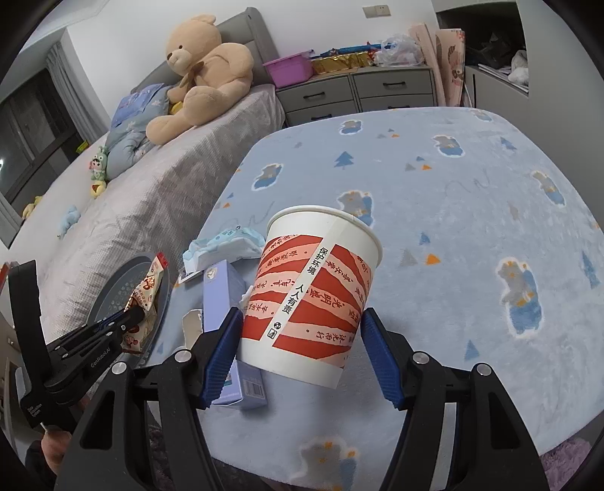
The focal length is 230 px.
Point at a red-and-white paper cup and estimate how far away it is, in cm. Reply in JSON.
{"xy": [313, 291], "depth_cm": 9.7}
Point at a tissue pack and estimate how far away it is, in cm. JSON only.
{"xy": [227, 246], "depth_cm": 25.6}
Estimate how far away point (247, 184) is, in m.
0.427
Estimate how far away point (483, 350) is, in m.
0.138
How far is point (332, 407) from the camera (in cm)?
15.8
